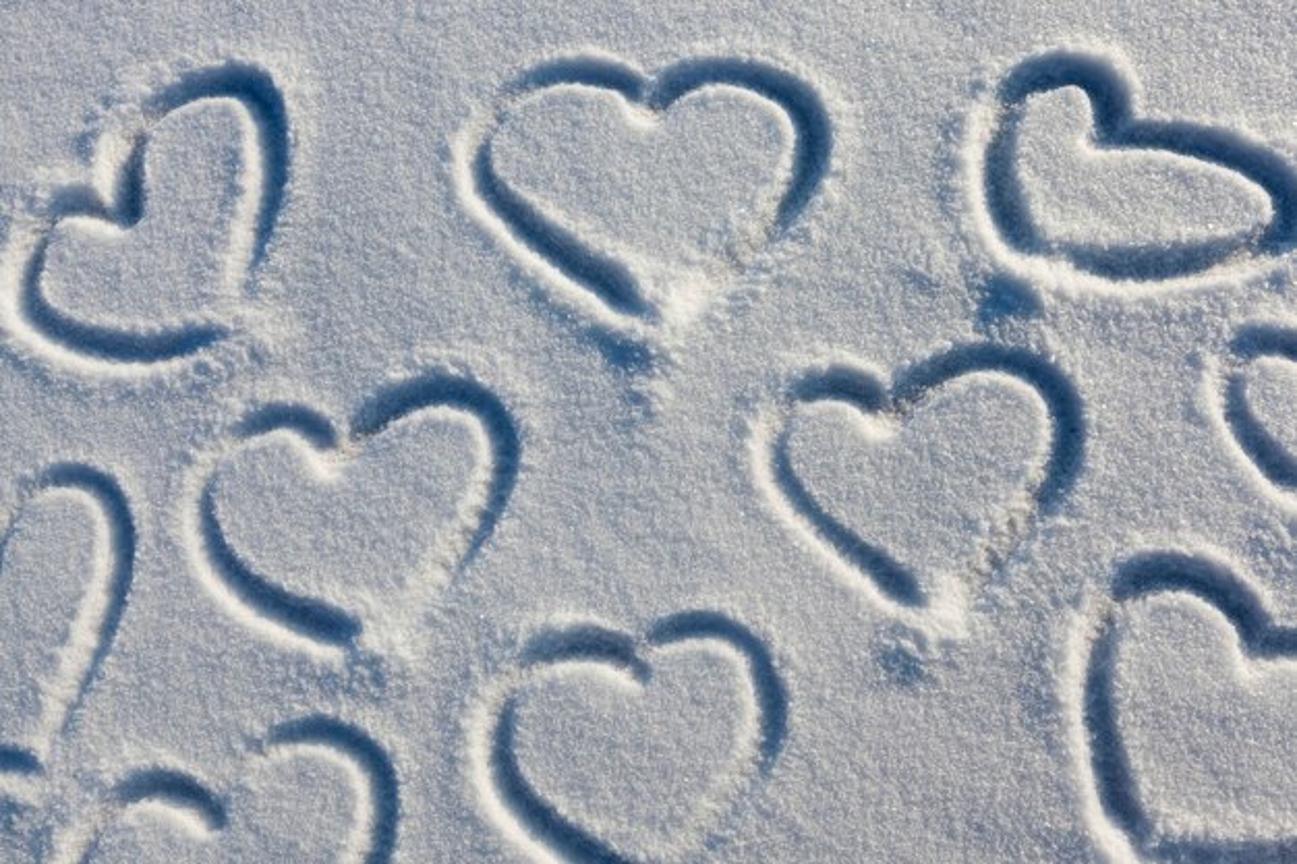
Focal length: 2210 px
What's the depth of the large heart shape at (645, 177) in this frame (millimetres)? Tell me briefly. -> 971 mm, roughly.
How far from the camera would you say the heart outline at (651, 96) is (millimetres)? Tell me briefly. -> Looks like 985 mm.
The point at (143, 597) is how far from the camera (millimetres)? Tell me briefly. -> It's 952 mm away.
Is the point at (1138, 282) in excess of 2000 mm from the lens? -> No.
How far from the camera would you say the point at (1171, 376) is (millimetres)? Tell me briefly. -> Roughly 925 mm from the viewpoint.
